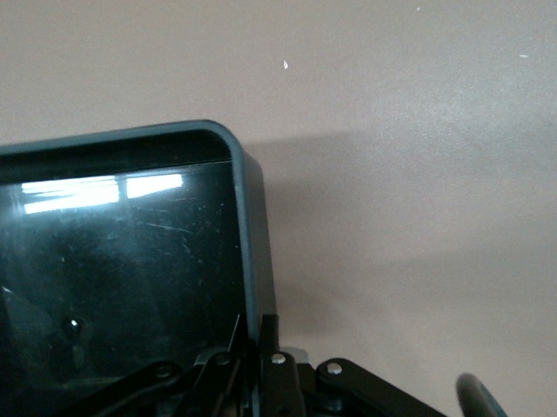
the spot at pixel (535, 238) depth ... 20.6 cm.
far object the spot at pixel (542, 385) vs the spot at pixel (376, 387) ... The spot at pixel (542, 385).
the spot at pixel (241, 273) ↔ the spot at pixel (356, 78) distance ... 14.0 cm.
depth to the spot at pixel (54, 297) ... 22.1 cm.
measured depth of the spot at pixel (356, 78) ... 20.4 cm.
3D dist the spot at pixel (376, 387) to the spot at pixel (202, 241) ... 14.2 cm.
